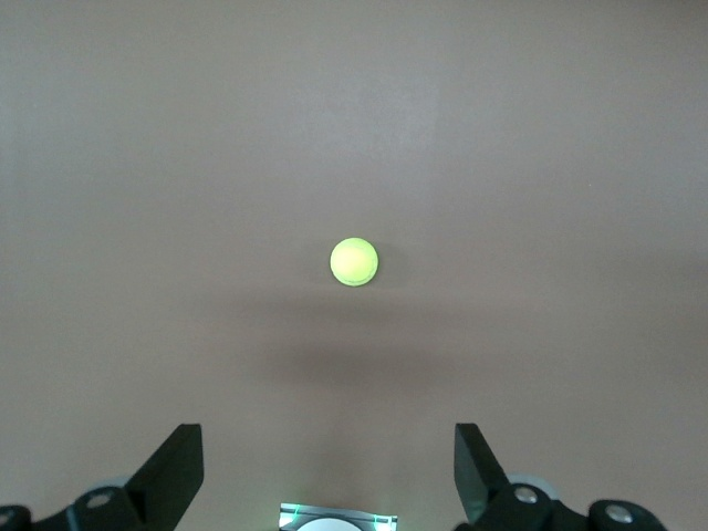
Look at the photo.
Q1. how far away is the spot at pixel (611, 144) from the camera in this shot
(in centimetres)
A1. 56.5 cm

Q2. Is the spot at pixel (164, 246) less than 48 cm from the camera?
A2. no

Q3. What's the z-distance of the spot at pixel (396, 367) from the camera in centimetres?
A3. 63.3 cm

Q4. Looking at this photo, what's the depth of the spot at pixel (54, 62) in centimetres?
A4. 56.8 cm

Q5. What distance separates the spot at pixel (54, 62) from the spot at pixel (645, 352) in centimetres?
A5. 91.2 cm

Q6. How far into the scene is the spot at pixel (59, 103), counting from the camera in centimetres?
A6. 57.8 cm

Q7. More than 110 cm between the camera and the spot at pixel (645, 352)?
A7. no

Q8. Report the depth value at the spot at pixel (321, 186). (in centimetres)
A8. 58.8 cm

